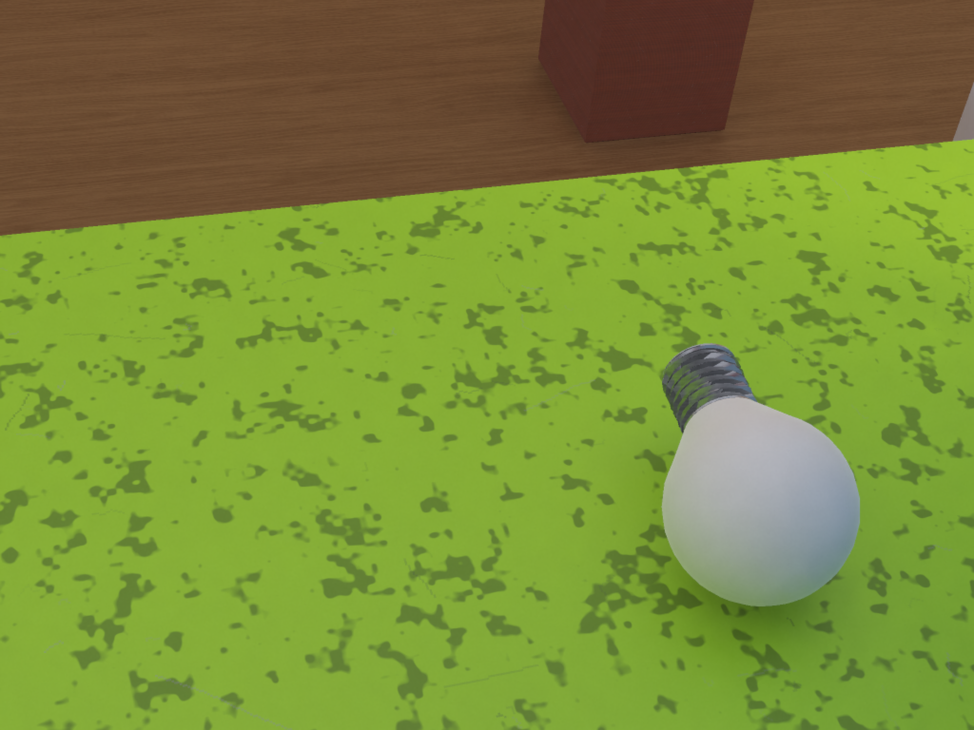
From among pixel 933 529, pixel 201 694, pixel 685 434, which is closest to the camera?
pixel 201 694

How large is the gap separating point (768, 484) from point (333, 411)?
0.154 m

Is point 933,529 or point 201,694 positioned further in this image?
point 933,529

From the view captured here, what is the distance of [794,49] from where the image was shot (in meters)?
2.345

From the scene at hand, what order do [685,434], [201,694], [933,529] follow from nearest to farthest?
1. [201,694]
2. [685,434]
3. [933,529]

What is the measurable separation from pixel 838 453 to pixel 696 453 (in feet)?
0.133

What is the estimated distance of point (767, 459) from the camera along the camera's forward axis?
39.5 cm

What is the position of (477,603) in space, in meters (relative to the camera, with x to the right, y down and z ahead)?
(-0.003, 0.070, 0.421)

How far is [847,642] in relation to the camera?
0.421 meters

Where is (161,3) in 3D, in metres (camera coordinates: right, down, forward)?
(-0.524, -0.582, 2.292)

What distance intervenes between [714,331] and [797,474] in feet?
0.438

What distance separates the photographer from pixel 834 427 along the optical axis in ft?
1.600

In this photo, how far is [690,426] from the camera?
1.411 feet

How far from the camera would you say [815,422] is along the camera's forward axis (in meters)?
0.489

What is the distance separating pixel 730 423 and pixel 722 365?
0.041 metres

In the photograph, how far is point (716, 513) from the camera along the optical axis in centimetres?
39.5

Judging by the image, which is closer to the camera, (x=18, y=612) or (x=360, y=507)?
(x=18, y=612)

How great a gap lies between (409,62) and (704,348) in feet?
6.038

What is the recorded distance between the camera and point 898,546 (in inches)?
17.73

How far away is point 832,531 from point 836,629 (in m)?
0.044

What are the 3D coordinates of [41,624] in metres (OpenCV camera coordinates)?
(-0.126, 0.073, 0.403)

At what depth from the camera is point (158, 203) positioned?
6.258 ft

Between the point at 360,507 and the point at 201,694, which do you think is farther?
the point at 360,507
